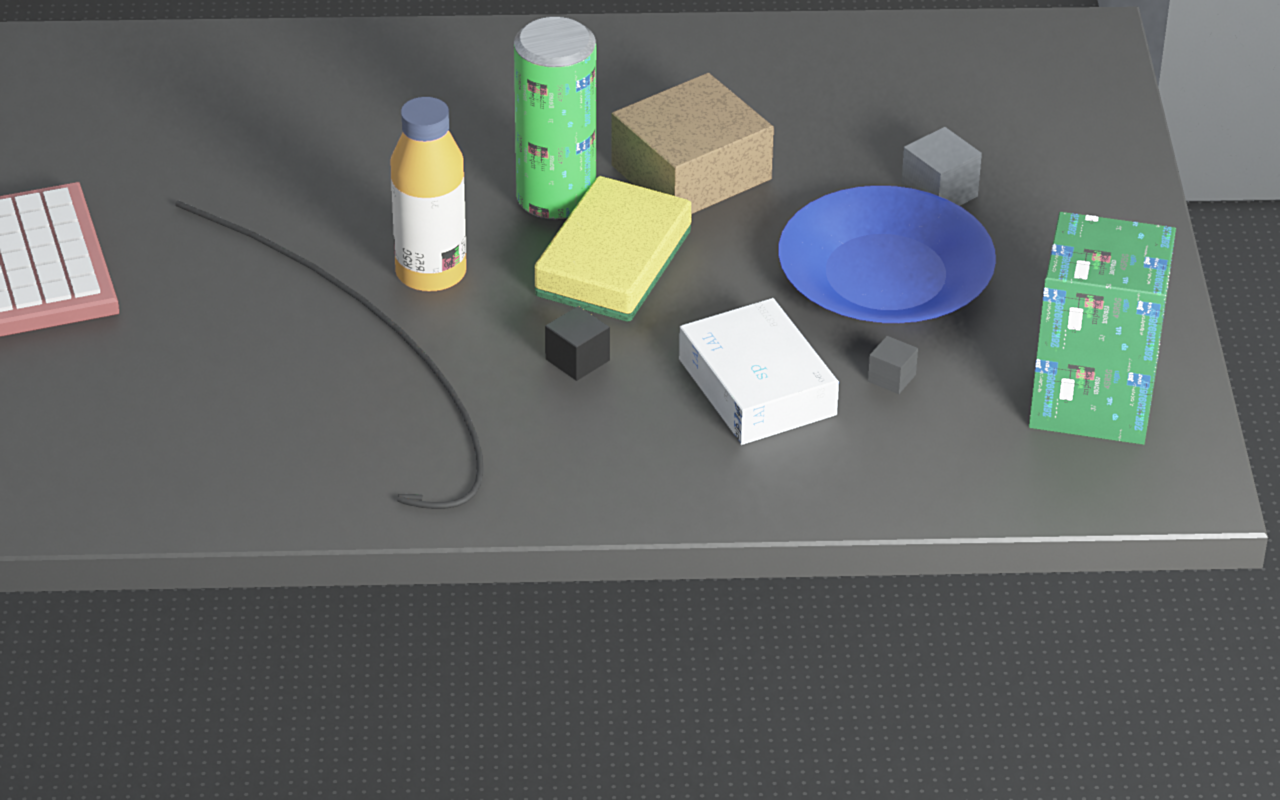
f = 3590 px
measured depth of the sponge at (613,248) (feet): 7.7
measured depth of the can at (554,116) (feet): 7.7
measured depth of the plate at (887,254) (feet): 7.8
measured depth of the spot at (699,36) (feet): 8.4
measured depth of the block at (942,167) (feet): 7.8
